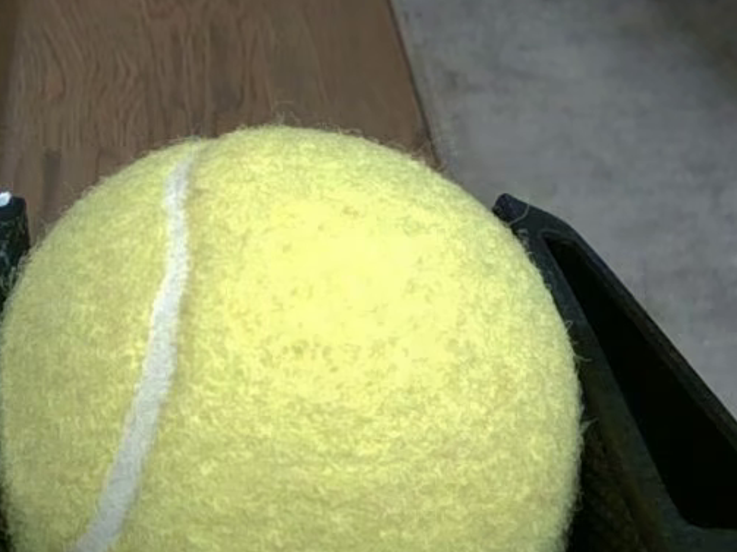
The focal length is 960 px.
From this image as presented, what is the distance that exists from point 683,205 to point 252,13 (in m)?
0.48

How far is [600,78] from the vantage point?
1.06 meters

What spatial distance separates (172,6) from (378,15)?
0.741 ft

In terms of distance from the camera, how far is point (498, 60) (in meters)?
1.06

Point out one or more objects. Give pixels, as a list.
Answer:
- fuzzy yellow tennis ball (282,437)

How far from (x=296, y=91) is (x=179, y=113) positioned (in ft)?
0.41

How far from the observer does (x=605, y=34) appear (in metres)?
1.10

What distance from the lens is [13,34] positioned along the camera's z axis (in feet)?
3.23

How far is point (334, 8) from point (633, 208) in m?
0.38

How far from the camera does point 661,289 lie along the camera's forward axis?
3.026 feet

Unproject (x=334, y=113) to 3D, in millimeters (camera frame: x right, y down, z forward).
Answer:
(-39, -163, 984)

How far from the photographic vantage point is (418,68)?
1.03 meters

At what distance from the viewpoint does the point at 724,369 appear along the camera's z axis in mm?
884

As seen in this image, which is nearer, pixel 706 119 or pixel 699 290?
pixel 699 290

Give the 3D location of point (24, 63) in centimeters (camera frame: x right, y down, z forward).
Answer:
(-36.0, -22.3, 96.2)

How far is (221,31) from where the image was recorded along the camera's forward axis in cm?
103.0
